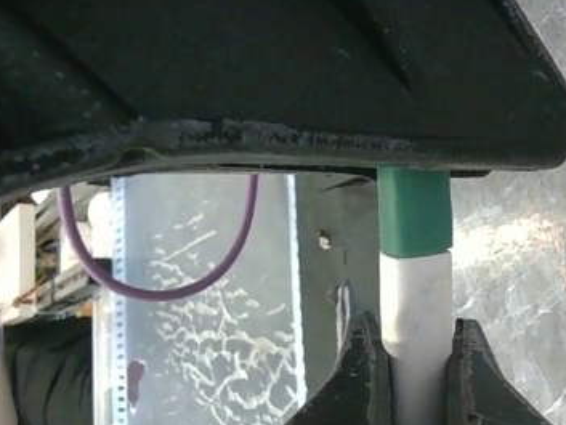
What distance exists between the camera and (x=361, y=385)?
0.10 meters

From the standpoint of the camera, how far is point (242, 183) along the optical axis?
526mm

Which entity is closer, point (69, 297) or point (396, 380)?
point (396, 380)

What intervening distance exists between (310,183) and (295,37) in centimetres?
35.0

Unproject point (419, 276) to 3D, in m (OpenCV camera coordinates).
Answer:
(0.022, 0.010, 0.112)

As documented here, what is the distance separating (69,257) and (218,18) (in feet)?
2.77

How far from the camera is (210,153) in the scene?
0.260 ft

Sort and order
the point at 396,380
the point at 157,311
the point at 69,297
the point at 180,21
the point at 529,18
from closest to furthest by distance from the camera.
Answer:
the point at 180,21
the point at 396,380
the point at 529,18
the point at 157,311
the point at 69,297

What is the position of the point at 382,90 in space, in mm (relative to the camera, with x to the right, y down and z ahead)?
(14, -17, 96)

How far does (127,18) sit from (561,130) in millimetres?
74

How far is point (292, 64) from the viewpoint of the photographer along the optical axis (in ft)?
0.29

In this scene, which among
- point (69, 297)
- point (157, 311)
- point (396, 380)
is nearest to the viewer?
point (396, 380)

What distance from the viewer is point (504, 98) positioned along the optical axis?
107 millimetres

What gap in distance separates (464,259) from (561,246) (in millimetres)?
58

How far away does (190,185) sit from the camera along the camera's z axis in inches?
24.22

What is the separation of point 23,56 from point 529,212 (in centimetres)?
25.2

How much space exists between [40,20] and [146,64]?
1.0cm

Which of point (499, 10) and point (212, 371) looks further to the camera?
point (212, 371)

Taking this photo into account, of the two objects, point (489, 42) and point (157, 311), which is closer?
point (489, 42)

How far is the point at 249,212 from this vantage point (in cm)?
48.3

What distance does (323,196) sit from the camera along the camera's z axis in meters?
0.42

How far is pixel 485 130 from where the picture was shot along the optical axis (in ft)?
0.34

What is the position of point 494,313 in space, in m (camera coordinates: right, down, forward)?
(0.095, 0.045, 0.298)
